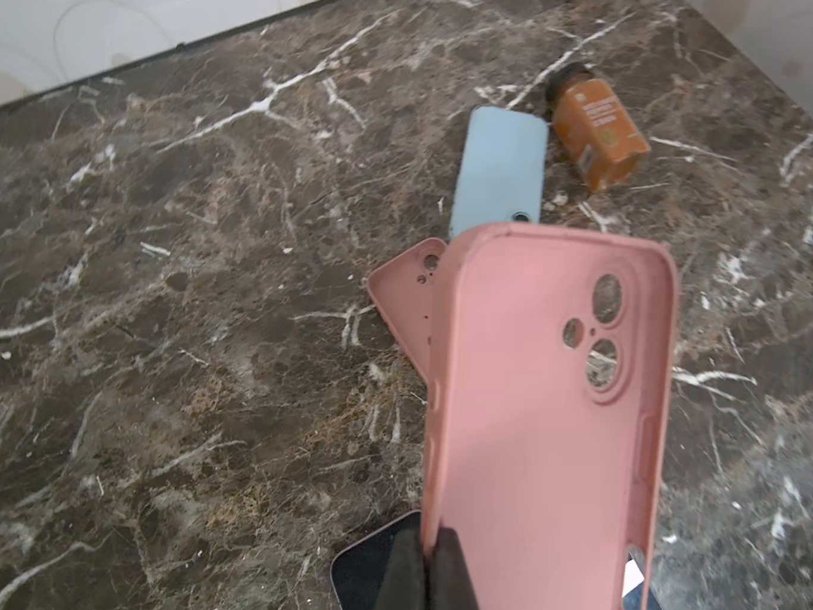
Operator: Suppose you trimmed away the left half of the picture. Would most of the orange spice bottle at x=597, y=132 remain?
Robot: Yes
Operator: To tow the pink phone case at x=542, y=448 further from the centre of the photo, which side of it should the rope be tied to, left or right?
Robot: Right
